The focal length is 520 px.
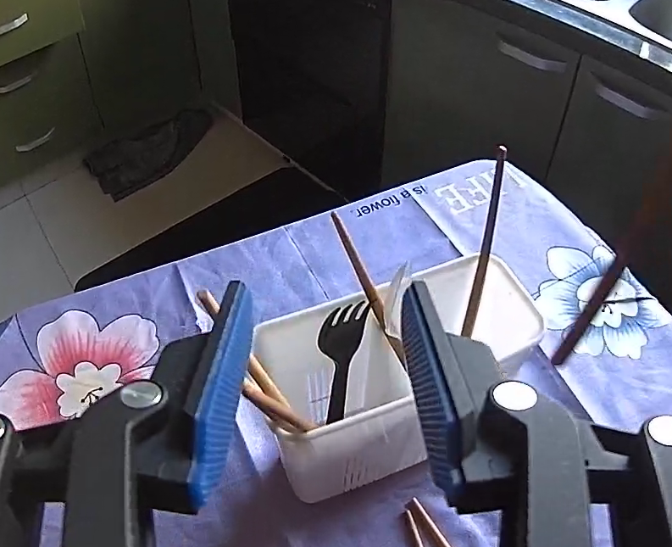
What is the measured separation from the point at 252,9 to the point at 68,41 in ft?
1.936

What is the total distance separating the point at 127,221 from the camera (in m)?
1.514

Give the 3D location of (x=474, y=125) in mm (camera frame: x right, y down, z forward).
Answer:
(265, -275, 940)

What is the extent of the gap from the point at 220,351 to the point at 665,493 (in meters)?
0.079

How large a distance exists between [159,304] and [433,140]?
0.772 meters

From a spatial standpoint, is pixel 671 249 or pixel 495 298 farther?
pixel 671 249

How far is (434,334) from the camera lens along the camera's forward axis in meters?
0.099

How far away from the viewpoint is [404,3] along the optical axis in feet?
2.898

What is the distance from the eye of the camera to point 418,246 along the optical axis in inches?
19.56

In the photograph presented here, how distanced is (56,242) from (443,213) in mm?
1337

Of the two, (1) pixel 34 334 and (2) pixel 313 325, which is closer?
(2) pixel 313 325

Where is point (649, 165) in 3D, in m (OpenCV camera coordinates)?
(0.491, -0.145, 0.696)

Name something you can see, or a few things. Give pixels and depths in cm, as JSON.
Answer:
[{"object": "white utensil holder", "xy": [374, 441], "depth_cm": 26.3}, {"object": "black plastic fork", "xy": [341, 343], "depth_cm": 28.1}]

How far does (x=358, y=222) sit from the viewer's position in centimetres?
51.6

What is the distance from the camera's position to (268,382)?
22.2 cm

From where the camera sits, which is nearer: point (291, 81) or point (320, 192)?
point (291, 81)

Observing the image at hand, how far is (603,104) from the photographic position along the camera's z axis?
2.302ft

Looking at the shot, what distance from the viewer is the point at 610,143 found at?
0.733m
